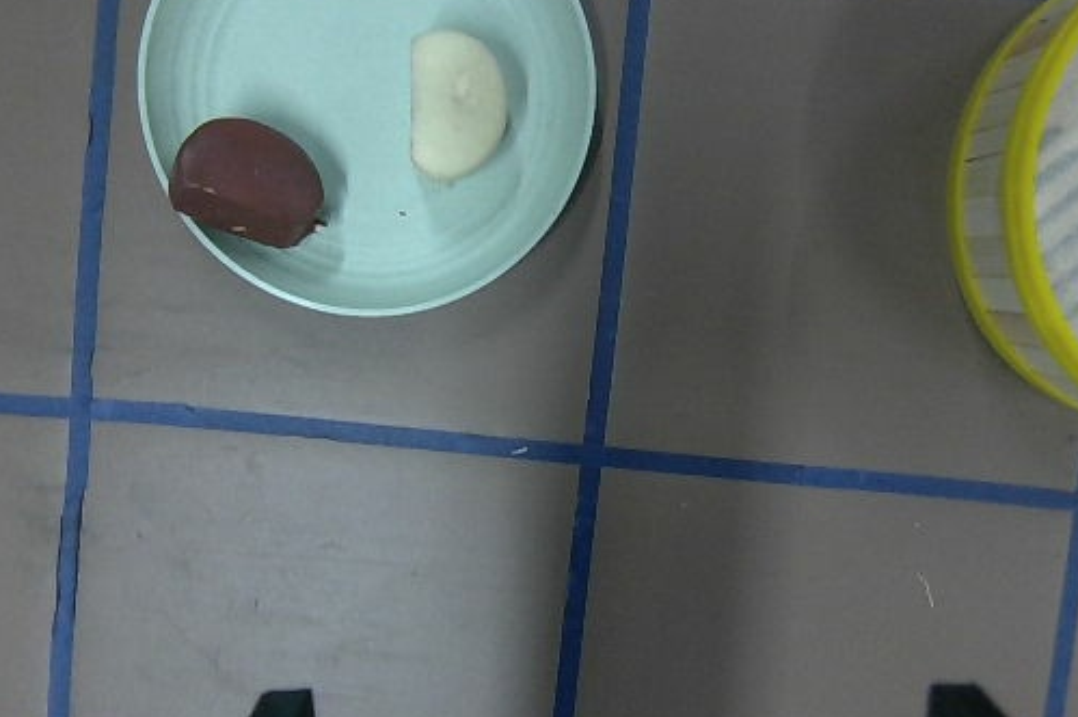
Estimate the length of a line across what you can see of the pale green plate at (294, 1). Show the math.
Actual span: about 19.9 cm
Opposite edges: (139, 85), (595, 85)
Span in pixels = 595 - 139 = 456 px
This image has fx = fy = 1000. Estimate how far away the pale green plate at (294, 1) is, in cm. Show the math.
Distance from the camera = focal length * actual span / span in pixels = 1000 * 19.9 / 456 = 43.6 cm
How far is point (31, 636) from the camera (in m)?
0.47
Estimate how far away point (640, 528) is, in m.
0.48
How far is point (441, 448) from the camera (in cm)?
47.2
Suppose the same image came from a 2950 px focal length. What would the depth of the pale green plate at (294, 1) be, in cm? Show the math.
Distance from the camera = focal length * actual span / span in pixels = 2950 * 19.9 / 456 = 128.7 cm
